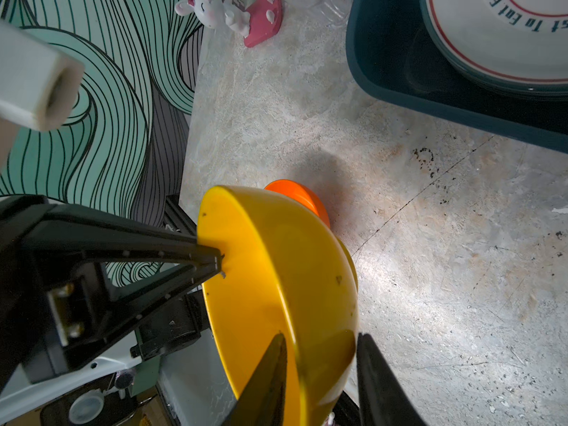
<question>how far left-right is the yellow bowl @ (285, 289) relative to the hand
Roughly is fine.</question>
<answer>10 mm left</answer>
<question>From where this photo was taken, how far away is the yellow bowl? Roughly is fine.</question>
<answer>approx. 75 mm</answer>
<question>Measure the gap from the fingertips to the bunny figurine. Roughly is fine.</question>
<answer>approx. 390 mm</answer>
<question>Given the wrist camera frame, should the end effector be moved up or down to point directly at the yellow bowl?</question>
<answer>up</answer>
